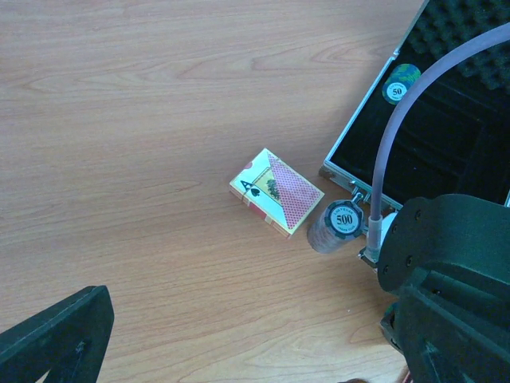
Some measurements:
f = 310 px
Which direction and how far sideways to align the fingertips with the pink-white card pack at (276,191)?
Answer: 1.0 inches right
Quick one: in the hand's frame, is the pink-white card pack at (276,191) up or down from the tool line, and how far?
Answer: 3.0 inches down
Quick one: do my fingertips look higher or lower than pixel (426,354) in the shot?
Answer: higher
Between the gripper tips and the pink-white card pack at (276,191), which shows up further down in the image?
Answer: the gripper tips
